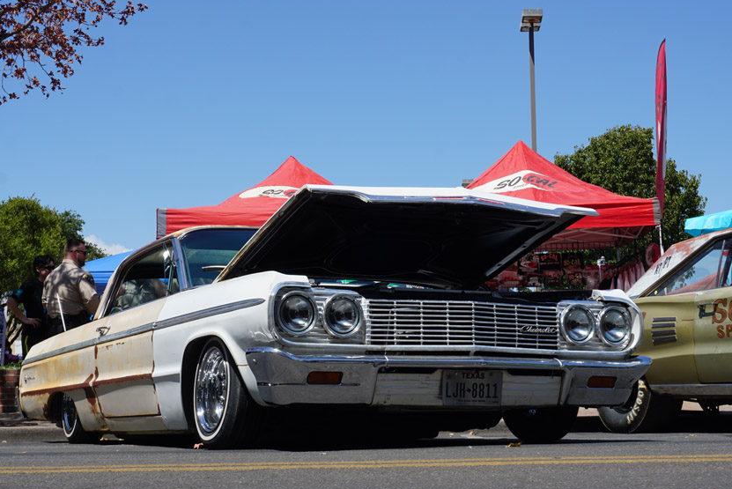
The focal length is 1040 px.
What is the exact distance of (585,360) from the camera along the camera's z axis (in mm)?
5858

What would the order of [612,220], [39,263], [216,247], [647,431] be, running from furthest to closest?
1. [612,220]
2. [39,263]
3. [647,431]
4. [216,247]

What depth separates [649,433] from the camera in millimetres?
7884

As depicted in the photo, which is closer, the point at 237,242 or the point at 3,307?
the point at 237,242

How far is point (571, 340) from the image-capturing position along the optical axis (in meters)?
5.87

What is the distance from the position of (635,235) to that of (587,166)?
34.5 m

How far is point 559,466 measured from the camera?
179 inches

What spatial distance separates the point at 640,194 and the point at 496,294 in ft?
144

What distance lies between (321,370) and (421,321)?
62 cm

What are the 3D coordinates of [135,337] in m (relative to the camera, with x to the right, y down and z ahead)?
(-1.44, 0.58, 6.48)

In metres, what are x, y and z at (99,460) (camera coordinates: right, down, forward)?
(-1.38, 1.12, 5.36)

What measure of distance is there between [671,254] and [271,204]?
7.37 meters

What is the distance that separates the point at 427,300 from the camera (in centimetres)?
553

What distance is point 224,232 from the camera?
674 cm

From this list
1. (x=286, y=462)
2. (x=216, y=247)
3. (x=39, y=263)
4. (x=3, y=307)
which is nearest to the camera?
(x=286, y=462)

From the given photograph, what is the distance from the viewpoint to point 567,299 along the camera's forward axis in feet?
19.8

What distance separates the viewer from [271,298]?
206 inches

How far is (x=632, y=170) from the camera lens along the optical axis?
4782cm

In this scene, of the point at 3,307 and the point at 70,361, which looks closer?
the point at 70,361

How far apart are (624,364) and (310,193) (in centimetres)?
209

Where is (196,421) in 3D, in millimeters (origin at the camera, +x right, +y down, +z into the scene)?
(-945, 989, 5789)

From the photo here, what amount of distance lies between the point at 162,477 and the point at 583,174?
1829 inches

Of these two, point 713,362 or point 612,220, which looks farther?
point 612,220
